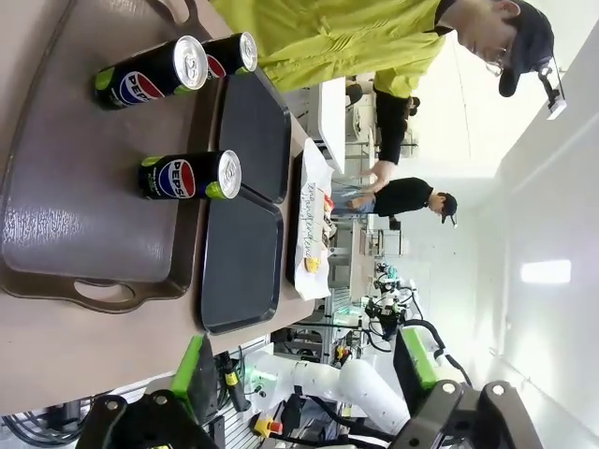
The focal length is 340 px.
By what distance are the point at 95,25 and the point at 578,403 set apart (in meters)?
2.820

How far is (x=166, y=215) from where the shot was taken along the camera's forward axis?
1.372 ft

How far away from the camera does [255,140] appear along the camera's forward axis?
0.673 meters

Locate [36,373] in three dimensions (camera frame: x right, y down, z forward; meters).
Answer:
(-0.250, 0.123, 0.225)

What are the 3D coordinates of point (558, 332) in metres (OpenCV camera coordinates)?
(2.029, 0.733, 2.120)

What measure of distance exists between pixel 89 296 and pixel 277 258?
0.553m

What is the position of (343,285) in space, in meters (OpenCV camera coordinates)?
(0.320, 0.375, 2.832)

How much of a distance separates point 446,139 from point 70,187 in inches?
170.32

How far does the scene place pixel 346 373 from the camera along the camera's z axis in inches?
38.21

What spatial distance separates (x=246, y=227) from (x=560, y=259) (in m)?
2.697

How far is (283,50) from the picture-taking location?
0.624m

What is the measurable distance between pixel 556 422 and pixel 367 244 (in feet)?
7.898

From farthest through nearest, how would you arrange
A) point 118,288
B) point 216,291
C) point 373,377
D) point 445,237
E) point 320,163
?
point 445,237 → point 320,163 → point 373,377 → point 216,291 → point 118,288

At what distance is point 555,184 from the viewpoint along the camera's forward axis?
2.299 metres

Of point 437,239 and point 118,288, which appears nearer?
point 118,288

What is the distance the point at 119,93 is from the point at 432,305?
499.0 centimetres

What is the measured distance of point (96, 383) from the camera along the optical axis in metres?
0.300

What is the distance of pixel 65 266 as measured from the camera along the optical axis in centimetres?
26.6

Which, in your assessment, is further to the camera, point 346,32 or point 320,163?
point 320,163

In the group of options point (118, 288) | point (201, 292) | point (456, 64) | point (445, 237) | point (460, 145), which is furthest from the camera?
point (445, 237)

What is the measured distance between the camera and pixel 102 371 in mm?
311

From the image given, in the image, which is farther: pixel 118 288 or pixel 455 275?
pixel 455 275

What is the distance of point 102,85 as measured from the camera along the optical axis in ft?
0.883
